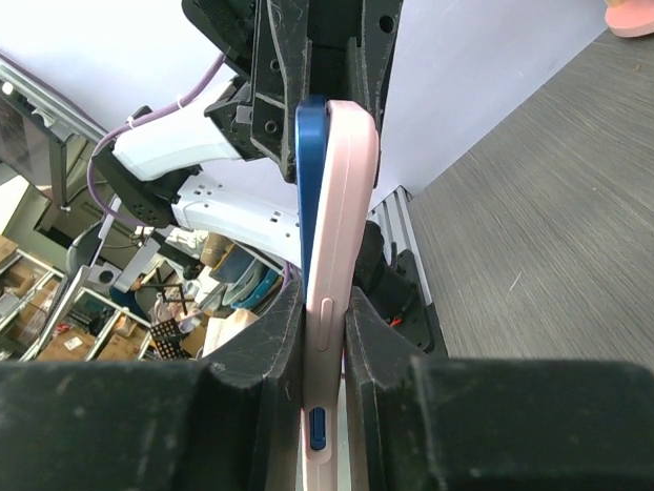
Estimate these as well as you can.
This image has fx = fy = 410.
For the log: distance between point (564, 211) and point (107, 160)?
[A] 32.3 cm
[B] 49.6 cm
[B]
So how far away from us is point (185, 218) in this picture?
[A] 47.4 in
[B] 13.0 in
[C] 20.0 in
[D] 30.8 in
[C]
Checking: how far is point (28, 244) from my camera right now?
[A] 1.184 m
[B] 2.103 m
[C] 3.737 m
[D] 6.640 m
[C]
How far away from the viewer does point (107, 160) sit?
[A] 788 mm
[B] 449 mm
[B]
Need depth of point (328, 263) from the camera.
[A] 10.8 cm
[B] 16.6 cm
[A]
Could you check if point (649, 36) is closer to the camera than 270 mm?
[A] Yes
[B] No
[B]
